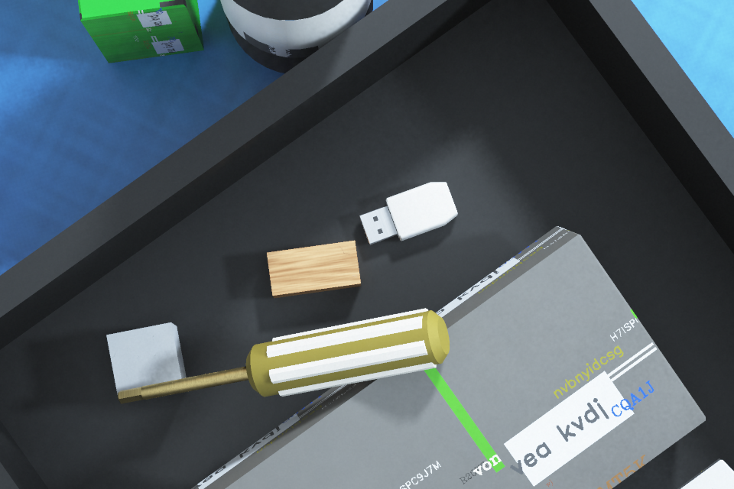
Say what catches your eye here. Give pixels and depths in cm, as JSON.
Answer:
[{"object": "cube", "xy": [146, 356], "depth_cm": 89.0}, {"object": "USB stick", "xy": [410, 213], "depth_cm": 91.0}]

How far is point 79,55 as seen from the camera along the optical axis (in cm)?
93.0

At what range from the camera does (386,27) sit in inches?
33.63

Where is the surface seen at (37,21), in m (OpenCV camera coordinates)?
(-0.133, -0.090, 0.931)

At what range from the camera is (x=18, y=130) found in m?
0.927

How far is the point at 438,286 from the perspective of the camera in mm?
917

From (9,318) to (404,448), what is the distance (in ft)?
0.509

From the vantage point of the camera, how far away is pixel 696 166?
2.870ft

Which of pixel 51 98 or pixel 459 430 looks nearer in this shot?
pixel 459 430

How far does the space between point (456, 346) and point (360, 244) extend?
0.261 ft

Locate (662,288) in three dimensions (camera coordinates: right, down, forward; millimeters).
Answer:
(117, 17, 917)

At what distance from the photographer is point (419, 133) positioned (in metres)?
0.923

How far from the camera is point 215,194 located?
0.915 meters

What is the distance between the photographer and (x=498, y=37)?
0.927 m

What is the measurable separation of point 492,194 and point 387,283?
0.055m

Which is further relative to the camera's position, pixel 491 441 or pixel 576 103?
pixel 576 103

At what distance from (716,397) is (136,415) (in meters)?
0.230
